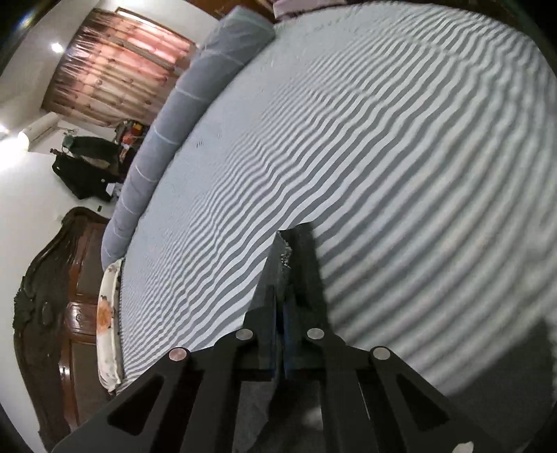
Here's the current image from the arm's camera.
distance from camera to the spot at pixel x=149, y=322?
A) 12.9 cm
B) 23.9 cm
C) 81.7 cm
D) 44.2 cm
D)
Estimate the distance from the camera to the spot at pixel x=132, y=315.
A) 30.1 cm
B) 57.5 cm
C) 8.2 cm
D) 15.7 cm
B)
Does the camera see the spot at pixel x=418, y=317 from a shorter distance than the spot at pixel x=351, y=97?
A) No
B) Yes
B)
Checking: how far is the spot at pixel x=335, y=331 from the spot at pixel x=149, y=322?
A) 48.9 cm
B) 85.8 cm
A)
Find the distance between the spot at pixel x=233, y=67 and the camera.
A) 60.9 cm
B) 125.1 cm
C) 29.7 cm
A)
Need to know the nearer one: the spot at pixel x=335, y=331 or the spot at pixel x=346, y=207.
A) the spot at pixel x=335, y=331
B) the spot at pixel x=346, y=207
A)
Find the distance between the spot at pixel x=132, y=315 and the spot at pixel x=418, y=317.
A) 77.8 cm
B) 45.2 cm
A)
